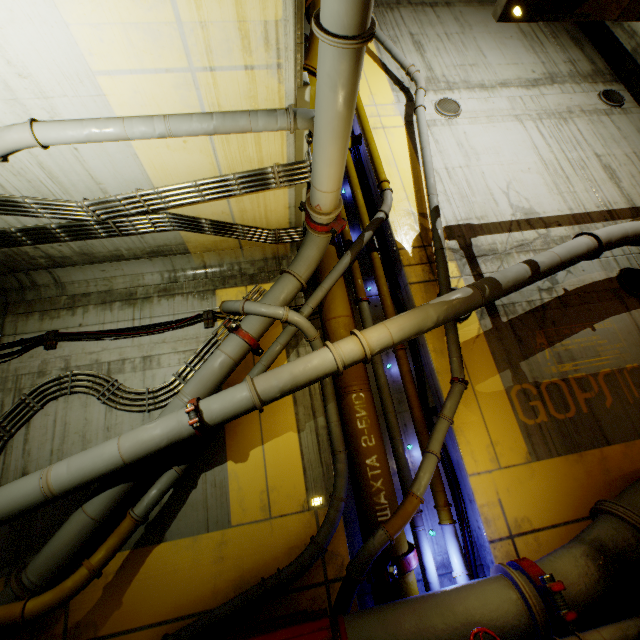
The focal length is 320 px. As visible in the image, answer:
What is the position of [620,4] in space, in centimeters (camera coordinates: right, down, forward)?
(443, -466, 472)

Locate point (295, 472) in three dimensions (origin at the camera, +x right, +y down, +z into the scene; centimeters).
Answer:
(-44, 274, 574)

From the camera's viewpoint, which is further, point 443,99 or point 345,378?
point 443,99

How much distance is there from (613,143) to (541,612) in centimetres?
1216

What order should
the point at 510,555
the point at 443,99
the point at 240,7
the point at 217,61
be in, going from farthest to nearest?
the point at 443,99 > the point at 510,555 > the point at 217,61 > the point at 240,7

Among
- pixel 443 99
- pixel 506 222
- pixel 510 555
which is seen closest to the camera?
pixel 510 555

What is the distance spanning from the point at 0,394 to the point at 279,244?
5.94 m

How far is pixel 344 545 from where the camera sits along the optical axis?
5.39 meters

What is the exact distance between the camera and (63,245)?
19.3 ft

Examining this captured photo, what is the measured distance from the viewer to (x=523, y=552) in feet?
18.1

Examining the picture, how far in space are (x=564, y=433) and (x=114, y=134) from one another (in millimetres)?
8939

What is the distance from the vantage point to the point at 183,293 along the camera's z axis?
687 centimetres

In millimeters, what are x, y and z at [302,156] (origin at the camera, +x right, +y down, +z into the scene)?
(-279, -2611, 5109)

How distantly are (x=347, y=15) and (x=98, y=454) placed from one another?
19.8 feet

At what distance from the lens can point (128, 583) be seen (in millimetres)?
5004

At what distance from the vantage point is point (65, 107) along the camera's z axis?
3.77 metres

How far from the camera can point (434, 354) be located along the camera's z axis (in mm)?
6750

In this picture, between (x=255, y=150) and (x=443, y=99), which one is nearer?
(x=255, y=150)

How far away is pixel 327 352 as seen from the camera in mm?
5355

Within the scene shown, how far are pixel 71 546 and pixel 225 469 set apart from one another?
2.25 m

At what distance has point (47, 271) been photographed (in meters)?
6.45

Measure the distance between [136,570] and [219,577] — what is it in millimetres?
1311

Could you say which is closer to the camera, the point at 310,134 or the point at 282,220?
the point at 310,134
